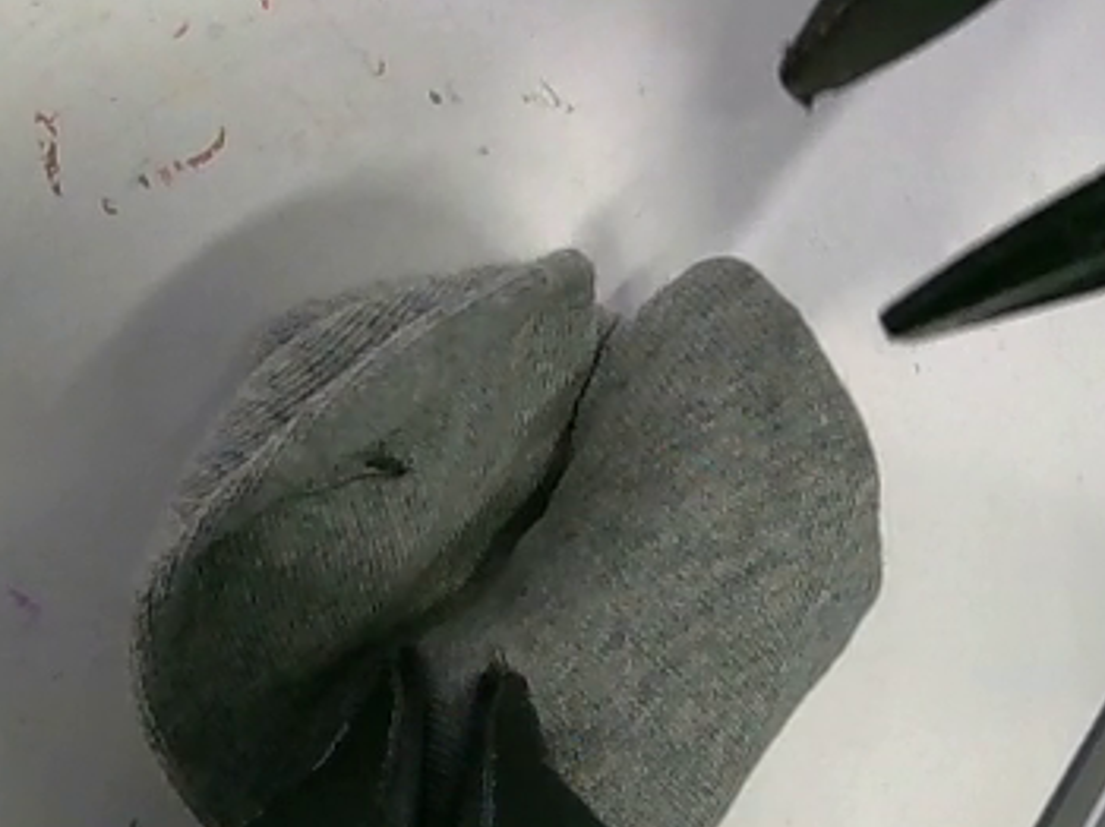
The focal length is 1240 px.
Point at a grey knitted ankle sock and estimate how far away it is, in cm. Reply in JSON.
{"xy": [692, 572], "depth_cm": 15.3}
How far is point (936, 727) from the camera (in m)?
0.254
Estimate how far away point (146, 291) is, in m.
0.145
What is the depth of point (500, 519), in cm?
16.2
